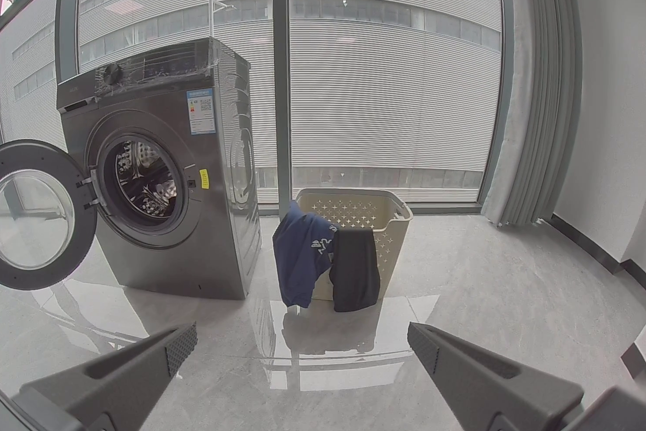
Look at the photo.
The width of the black garment located at (355,277) is 144 millimeters.
As far as I can tell, the black garment located at (355,277) is 660 millimeters from the camera.
The blue garment located at (302,240) is roughly 179 millimeters across.
